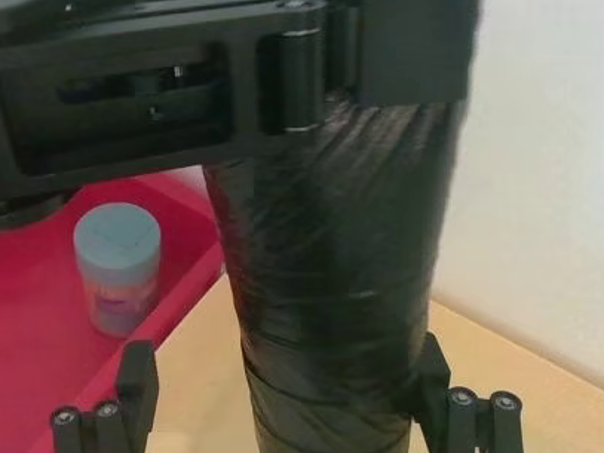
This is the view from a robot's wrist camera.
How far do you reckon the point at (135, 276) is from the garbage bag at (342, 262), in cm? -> 24.1
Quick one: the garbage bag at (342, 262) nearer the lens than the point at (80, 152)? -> no
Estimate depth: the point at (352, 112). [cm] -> 9.7
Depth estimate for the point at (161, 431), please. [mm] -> 340
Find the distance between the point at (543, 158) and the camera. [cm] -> 28.3
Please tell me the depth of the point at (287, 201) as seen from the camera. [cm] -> 9.6
